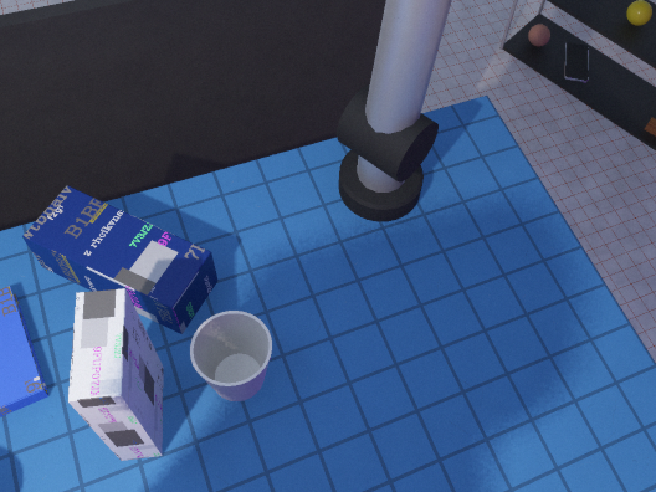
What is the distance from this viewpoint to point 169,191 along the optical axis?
2.916ft

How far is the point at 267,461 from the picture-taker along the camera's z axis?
0.735 m

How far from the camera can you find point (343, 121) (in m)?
0.784

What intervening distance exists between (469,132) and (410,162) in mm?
193

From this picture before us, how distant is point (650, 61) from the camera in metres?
1.861

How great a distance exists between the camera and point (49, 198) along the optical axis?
1153mm

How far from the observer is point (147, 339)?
70.2 cm

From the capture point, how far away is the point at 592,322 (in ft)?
2.669

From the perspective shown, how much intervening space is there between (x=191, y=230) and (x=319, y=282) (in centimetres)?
16.2

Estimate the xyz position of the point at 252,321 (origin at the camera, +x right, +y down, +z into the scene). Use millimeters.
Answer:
(-72, 73, 727)

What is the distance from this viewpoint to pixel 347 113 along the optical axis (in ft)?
2.558

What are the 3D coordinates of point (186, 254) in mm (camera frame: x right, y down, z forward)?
(-144, 8, 771)

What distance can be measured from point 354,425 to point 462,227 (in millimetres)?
273

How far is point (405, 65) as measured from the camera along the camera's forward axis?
2.248 feet

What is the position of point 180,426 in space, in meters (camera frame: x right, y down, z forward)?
(-0.145, 0.180, 0.751)
